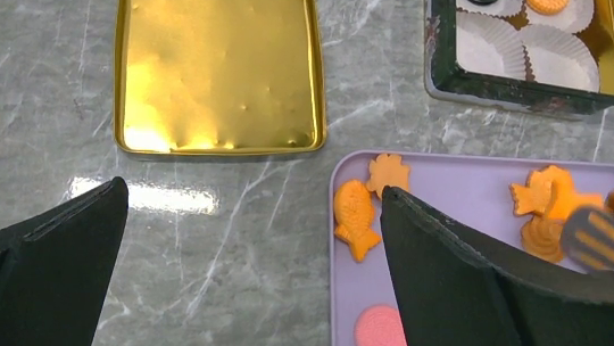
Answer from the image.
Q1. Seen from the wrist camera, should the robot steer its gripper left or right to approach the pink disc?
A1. Right.

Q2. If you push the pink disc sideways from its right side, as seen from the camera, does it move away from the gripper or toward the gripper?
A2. Toward the gripper.

